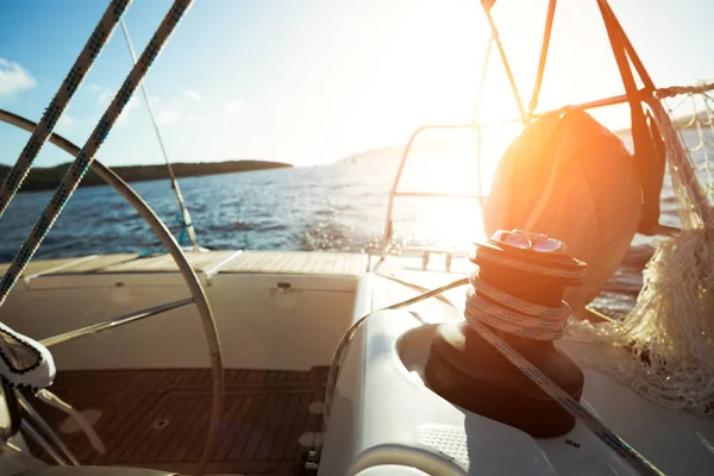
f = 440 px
<question>The winch located at (518,327): less than 0.2 meters from camera?</question>
<answer>No</answer>
<question>Estimate the camera's range to the point at (498,287).</question>
<answer>About 0.399 meters.</answer>
<question>distance from camera to the point at (30,357)?</question>
<answer>The depth is 0.469 meters.</answer>
<question>Depth estimate for the point at (653,339), please.</question>
<answer>Roughly 0.547 meters from the viewpoint.</answer>
<question>Length of the straight line joining the winch located at (518,327) and the point at (534,305)?</question>
<answer>approx 0.025 meters</answer>
